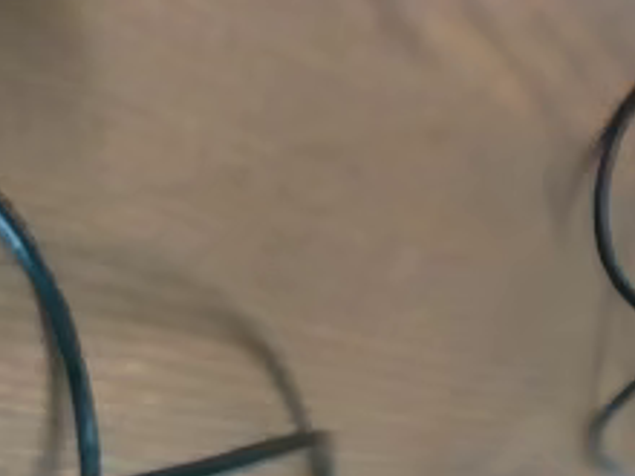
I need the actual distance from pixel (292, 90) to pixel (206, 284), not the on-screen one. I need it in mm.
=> 54 millimeters
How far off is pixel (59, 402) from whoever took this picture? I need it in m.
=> 0.199 meters
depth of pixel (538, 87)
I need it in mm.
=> 343 millimeters
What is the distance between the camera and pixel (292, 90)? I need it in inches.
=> 9.6 inches
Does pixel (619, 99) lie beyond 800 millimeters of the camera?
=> no
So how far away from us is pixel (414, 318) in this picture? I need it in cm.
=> 30.6 centimeters
